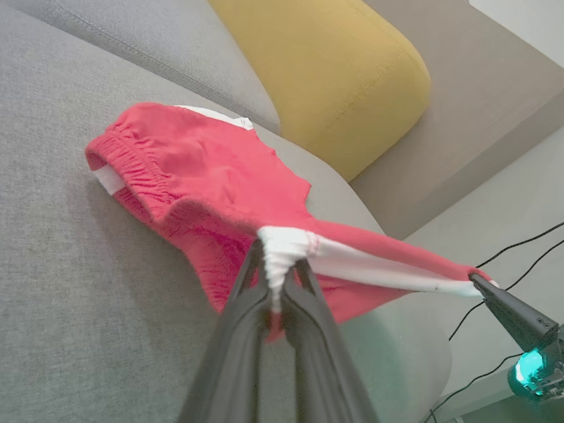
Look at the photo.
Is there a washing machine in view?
no

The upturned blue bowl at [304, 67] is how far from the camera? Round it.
not in the image

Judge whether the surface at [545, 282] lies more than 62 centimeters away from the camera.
yes

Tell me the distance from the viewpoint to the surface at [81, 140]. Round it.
around 21 centimeters

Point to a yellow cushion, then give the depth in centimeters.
[325, 60], 82 centimeters

